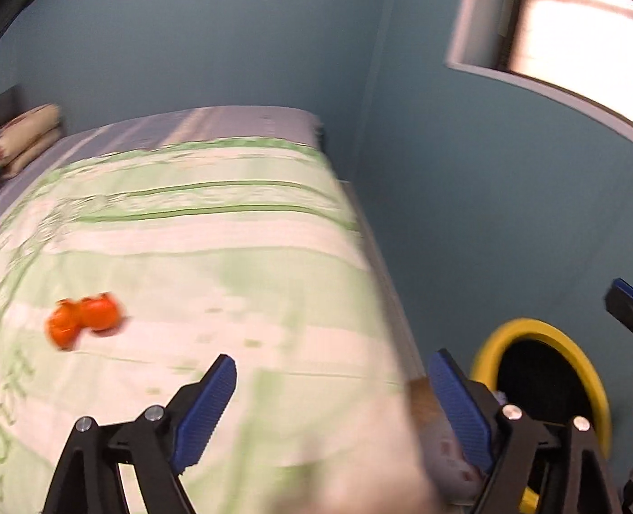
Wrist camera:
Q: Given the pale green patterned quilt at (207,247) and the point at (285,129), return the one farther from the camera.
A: point at (285,129)
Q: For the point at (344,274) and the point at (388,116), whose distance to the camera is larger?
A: point at (388,116)
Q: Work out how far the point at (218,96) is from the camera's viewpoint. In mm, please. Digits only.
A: 1338
